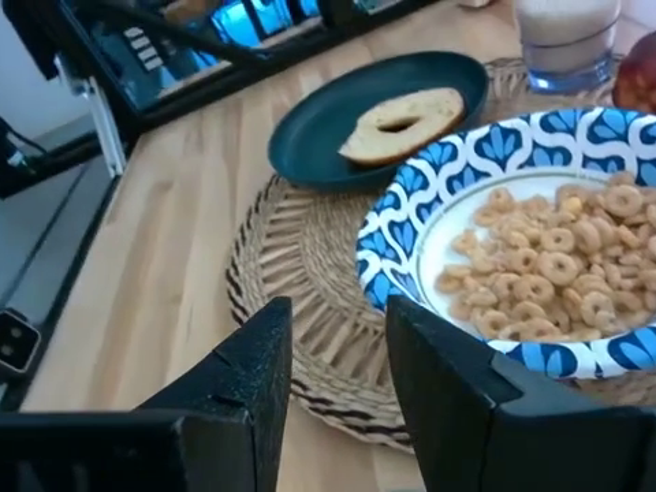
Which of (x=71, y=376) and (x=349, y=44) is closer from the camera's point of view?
(x=71, y=376)

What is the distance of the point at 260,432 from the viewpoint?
62 mm

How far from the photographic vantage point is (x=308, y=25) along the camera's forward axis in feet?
2.194

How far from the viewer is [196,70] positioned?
2.246 feet

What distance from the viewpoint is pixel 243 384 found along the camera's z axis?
6.3 cm

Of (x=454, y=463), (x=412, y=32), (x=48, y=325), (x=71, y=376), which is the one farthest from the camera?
(x=412, y=32)

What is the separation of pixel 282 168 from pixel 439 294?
0.201 meters

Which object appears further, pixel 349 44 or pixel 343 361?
pixel 349 44

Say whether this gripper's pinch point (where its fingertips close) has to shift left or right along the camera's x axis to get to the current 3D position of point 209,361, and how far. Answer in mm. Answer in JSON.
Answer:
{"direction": "left", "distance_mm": 23}

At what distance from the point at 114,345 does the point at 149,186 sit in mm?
252

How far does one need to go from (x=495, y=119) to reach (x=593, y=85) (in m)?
0.073

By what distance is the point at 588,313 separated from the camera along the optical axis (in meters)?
0.200

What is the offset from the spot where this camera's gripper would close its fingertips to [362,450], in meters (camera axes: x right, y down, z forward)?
(0.013, 0.083, 0.110)

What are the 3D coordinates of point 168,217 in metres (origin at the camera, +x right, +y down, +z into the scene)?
(-0.171, -0.030, 0.463)

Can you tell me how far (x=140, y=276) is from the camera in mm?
405

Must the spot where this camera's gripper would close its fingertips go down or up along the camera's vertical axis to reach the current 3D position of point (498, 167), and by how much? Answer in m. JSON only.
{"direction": "up", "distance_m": 0.069}

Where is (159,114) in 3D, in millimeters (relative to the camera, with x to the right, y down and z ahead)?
(-264, -206, 673)

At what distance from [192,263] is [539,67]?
1.079ft

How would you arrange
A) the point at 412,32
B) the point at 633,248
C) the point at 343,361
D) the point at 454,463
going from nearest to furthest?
the point at 454,463 < the point at 633,248 < the point at 343,361 < the point at 412,32

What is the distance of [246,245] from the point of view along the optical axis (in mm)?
373

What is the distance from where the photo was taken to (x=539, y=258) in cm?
23.1

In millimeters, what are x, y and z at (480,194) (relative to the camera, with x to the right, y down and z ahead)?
(99, -34, 295)

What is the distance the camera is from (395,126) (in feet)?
1.268

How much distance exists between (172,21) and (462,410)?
67.3 cm

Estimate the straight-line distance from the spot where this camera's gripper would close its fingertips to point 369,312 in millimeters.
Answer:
169

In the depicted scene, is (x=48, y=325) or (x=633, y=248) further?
(x=48, y=325)

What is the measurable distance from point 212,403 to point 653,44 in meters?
0.336
